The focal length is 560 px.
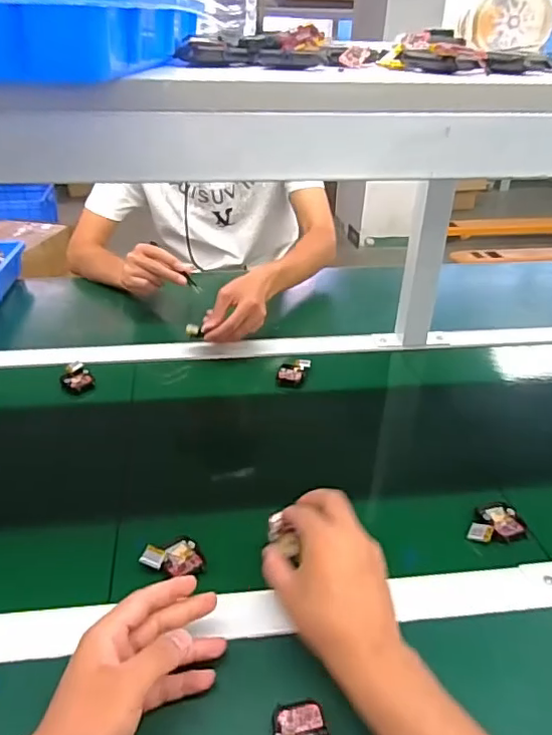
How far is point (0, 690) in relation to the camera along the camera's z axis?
425 millimetres

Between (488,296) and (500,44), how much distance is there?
1.170m

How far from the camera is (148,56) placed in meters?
0.340

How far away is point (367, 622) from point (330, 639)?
2.8 centimetres

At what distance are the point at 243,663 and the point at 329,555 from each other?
107 millimetres

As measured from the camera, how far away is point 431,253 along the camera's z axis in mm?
801

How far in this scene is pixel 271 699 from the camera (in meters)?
0.429

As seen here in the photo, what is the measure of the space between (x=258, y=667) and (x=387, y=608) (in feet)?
0.354

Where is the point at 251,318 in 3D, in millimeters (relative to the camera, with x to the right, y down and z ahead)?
(-37, -75, 814)

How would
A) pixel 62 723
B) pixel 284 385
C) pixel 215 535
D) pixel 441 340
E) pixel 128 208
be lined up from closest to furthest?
pixel 62 723 < pixel 215 535 < pixel 284 385 < pixel 441 340 < pixel 128 208

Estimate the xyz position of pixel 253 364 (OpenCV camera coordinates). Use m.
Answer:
(-0.036, -0.008, 0.864)

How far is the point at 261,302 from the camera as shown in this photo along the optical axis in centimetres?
82.7

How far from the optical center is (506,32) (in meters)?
0.495

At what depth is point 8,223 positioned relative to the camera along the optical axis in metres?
2.476

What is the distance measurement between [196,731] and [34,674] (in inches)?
5.16

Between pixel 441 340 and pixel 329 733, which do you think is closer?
pixel 329 733

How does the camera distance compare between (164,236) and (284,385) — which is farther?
(164,236)

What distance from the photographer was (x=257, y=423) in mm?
1363

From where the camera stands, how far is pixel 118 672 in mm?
365

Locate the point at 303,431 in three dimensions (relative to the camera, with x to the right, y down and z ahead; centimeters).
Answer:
(6.2, 14.7, 138.0)

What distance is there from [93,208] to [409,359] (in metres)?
0.667

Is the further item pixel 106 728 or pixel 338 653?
pixel 338 653

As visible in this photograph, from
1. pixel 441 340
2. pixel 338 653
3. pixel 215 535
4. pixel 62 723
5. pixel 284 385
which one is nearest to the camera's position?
pixel 62 723
